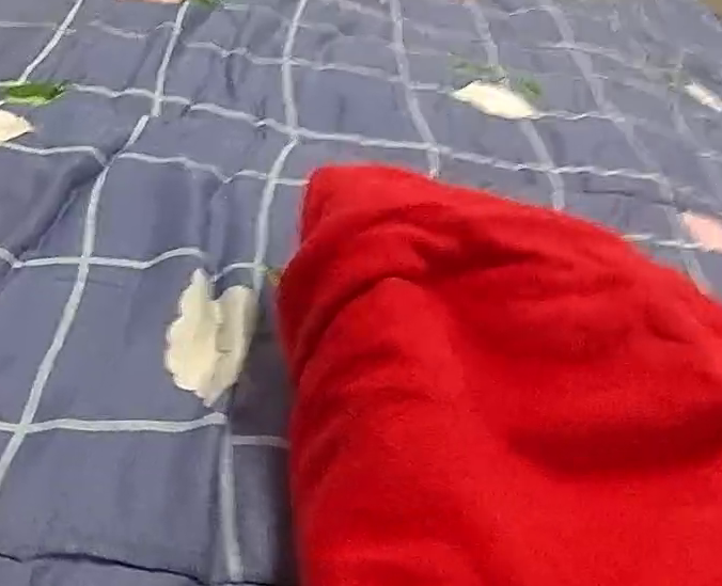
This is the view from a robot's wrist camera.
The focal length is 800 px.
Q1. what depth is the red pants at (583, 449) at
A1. From the viewpoint of this photo, the red pants at (583, 449) is 18.1 cm away.

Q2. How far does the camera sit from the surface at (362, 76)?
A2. Looking through the camera, the surface at (362, 76) is about 43.0 cm away.

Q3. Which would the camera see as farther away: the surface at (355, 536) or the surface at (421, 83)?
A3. Between the surface at (355, 536) and the surface at (421, 83), the more distant from the lens is the surface at (421, 83).

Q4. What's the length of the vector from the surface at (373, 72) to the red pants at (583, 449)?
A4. The distance separating the surface at (373, 72) and the red pants at (583, 449) is roughly 30.6 cm.

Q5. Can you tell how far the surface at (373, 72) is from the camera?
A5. The surface at (373, 72) has a depth from the camera of 43.7 cm.

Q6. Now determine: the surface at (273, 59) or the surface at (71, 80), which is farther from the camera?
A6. Between the surface at (273, 59) and the surface at (71, 80), the object deeper in the scene is the surface at (273, 59).

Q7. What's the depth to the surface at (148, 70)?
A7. The depth of the surface at (148, 70) is 36.5 cm.

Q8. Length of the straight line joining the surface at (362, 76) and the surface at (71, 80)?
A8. The estimated distance from the surface at (71, 80) to the surface at (362, 76) is 16.0 cm.

